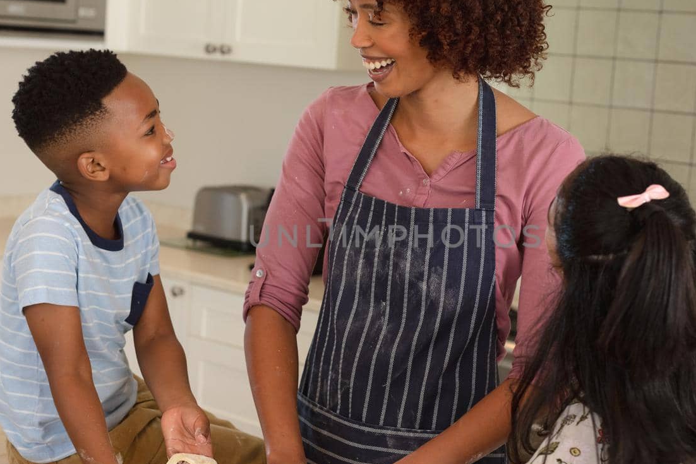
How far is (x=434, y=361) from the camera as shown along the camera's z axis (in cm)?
146

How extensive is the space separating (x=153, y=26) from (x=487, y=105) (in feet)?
7.22

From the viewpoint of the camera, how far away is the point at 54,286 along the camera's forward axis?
134 cm

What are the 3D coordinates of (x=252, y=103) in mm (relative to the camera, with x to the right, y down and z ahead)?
(-317, -430, 3667)

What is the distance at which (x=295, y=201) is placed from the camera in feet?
5.10

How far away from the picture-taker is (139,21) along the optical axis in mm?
3503

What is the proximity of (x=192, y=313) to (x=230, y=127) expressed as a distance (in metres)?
0.85

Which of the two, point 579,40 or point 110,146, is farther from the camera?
point 579,40

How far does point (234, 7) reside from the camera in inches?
128

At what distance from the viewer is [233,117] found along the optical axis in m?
3.73

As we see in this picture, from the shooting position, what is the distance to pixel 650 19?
280cm

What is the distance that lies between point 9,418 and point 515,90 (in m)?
1.98

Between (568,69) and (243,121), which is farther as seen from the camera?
(243,121)

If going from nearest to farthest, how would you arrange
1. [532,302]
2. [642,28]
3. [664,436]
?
[664,436] < [532,302] < [642,28]

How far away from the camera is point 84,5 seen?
3376 mm

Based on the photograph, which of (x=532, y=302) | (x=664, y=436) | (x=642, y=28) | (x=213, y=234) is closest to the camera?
(x=664, y=436)

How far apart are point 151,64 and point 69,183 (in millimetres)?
2594

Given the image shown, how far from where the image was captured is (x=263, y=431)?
142 centimetres

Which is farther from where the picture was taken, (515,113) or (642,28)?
(642,28)

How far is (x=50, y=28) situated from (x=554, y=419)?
101 inches

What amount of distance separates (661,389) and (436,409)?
1.51ft

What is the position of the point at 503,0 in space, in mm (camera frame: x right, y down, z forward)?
(198, -295, 1392)

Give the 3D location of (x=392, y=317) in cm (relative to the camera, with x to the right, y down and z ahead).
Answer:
(6, 11, 147)
